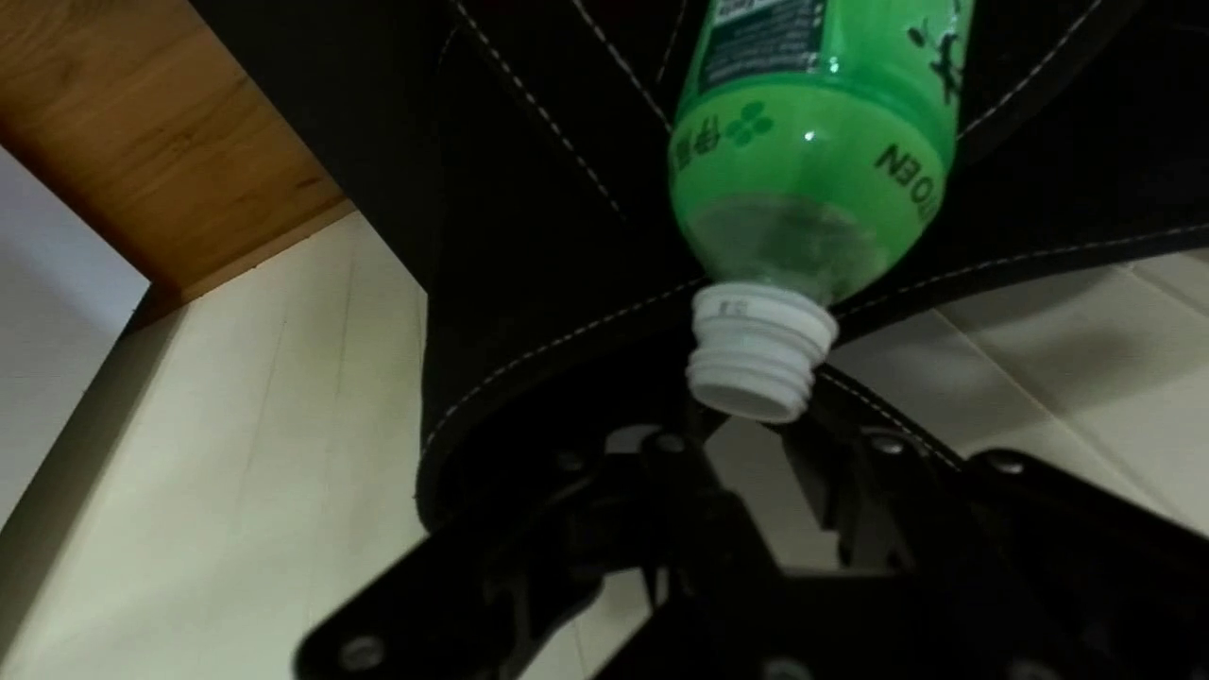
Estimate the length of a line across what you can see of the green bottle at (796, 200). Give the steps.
Real span ≈ 6.0 cm
Opposite edges: (671, 184), (931, 219)
Span in the image = √((931 − 671)² + (219 − 184)²) = 262 px
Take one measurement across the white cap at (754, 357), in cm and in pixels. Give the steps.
Real span ≈ 2.9 cm
Opposite edges: (741, 416), (771, 286)
Span in the image = √((771 − 741)² + (416 − 286)²) = 133 px
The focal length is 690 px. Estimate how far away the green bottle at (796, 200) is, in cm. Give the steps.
Depth = focal length × real span ÷ span in the image = 690 × 6.0 ÷ 262 = 15.8 cm
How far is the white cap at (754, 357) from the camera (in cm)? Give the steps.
Depth = focal length × real span ÷ span in the image = 690 × 2.9 ÷ 133 = 15.0 cm
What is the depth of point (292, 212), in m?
0.911
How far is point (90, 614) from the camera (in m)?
0.526
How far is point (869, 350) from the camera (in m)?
0.396
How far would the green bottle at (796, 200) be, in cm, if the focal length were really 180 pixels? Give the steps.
Depth = focal length × real span ÷ span in the image = 180 × 6.0 ÷ 262 = 4.1 cm
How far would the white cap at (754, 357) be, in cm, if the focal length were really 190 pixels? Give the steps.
Depth = focal length × real span ÷ span in the image = 190 × 2.9 ÷ 133 = 4.1 cm
